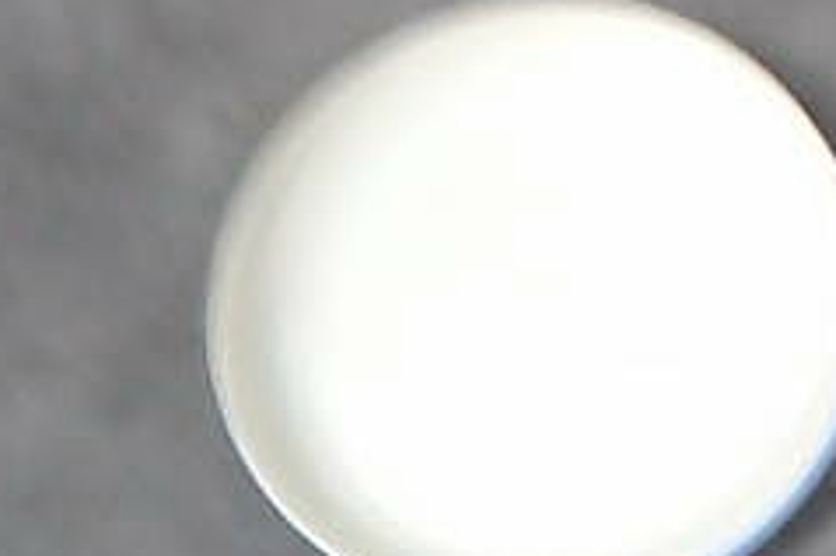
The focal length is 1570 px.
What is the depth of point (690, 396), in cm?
47.8
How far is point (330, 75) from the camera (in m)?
0.566
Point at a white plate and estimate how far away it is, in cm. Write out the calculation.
Pixel: (547, 281)
Edge pixels: (312, 538), (772, 78)
Apparent span = sqrt((772 - 312)^2 + (538 - 78)^2) = 651 px
Actual span: about 20.3 cm
Depth = focal length * actual span / apparent span = 1570 * 20.3 / 651 = 49.0 cm
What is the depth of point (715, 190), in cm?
50.0
